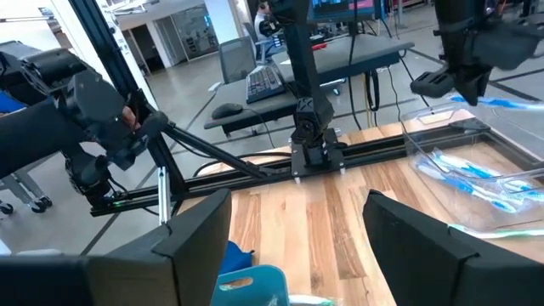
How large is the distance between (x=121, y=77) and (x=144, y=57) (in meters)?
5.281

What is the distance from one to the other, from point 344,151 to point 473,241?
0.631 meters

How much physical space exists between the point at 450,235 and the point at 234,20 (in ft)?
17.015

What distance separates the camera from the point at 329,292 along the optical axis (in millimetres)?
396

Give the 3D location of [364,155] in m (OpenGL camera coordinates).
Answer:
(0.218, -0.005, -0.652)

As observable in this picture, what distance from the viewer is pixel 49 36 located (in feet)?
14.418

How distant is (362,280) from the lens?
1.309 ft

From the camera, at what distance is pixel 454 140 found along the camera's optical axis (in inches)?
23.69

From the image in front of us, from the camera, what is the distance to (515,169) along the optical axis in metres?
0.502

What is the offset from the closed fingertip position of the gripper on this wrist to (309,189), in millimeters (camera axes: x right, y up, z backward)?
(74, -63, -510)

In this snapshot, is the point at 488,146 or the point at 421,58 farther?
the point at 421,58

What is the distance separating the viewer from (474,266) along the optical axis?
55 millimetres

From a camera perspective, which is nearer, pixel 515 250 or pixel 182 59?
pixel 515 250

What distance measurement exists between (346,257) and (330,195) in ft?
0.535

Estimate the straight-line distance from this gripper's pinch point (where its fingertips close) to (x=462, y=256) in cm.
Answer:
5.9

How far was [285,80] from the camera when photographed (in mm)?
1047

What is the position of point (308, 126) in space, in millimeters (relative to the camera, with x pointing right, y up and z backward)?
(77, 59, -593)

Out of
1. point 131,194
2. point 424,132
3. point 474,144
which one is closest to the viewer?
point 474,144

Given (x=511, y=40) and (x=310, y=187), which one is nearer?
(x=511, y=40)

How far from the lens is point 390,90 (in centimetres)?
316.3

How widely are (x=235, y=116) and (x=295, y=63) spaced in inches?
18.83

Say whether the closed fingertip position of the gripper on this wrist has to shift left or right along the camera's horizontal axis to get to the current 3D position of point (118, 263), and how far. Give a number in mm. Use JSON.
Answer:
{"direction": "left", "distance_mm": 34}

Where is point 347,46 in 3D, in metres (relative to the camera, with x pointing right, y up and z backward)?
(0.331, 0.473, -1.209)

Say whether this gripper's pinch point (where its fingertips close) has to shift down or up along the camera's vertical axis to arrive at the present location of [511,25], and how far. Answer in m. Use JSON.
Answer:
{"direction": "up", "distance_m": 0.186}

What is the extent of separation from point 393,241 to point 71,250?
274.9 centimetres

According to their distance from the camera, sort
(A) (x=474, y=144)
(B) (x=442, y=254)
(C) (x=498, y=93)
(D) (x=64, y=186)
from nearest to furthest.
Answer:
(B) (x=442, y=254), (A) (x=474, y=144), (C) (x=498, y=93), (D) (x=64, y=186)

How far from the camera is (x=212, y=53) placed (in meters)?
5.299
